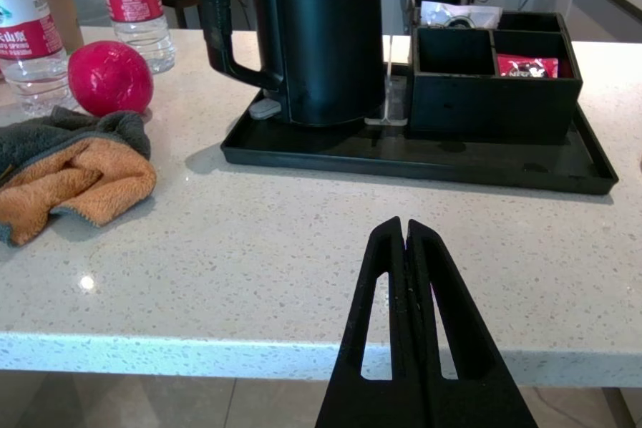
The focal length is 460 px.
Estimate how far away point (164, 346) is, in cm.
29.5
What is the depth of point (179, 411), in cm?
118.7
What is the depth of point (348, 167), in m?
0.431
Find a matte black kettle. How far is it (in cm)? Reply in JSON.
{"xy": [321, 74], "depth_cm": 44.7}
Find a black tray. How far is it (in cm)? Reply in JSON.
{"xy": [565, 165], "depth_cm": 44.7}
